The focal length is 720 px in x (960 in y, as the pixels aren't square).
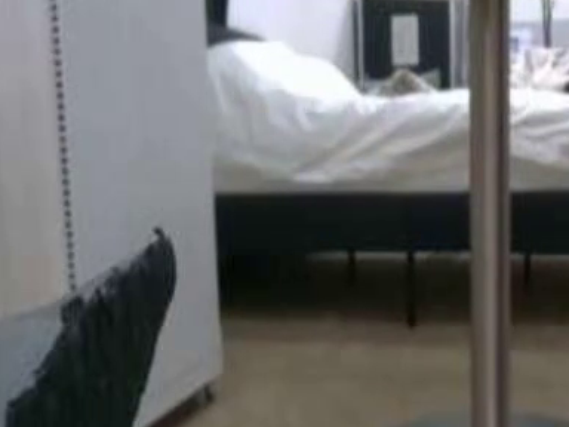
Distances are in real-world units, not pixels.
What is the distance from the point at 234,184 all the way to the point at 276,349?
44.4 cm

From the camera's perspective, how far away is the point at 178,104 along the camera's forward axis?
1540mm

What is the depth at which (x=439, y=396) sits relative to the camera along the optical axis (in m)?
1.61

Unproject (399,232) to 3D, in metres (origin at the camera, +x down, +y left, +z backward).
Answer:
(0.039, -0.352, -2.170)

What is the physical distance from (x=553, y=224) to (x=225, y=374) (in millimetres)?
965

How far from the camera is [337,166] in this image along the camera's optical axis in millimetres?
2162

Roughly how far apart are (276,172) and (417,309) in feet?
1.81

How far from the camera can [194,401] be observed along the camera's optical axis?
1716 millimetres

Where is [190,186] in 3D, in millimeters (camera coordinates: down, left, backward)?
(-44, 190, -1588)

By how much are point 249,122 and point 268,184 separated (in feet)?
0.50

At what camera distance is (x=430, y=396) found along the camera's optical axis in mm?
1614

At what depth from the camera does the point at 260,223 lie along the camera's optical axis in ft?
7.55

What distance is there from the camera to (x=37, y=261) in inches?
49.85

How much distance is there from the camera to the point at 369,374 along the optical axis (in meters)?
1.78

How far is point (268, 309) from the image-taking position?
8.045 ft

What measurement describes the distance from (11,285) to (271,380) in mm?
698

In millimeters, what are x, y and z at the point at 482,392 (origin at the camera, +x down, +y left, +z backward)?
(228, -339, -1192)
